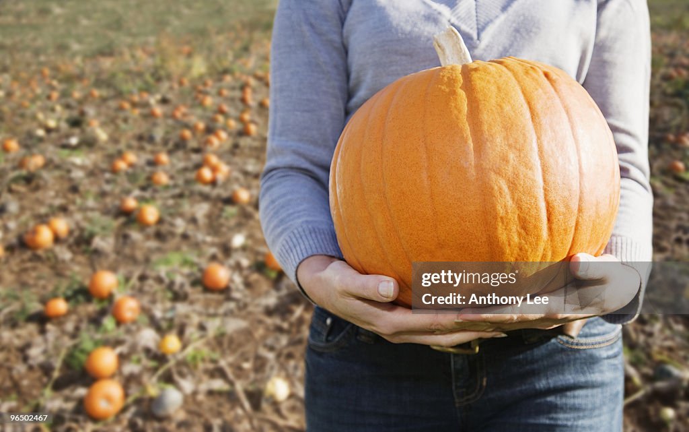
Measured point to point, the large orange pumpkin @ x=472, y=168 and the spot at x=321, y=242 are 21.8 cm apart.
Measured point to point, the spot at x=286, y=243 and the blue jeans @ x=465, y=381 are 25.5 cm apart.
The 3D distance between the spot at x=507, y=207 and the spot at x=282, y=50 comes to 36.9 cm.
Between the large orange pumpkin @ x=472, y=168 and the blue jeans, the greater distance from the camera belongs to the blue jeans.
